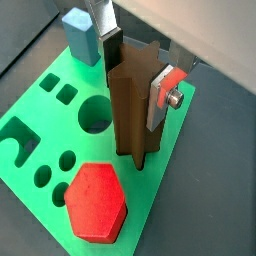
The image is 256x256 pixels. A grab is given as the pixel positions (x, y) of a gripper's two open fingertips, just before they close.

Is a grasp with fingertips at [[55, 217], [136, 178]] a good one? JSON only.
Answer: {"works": true}

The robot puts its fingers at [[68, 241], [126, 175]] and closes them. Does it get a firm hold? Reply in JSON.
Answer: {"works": true}

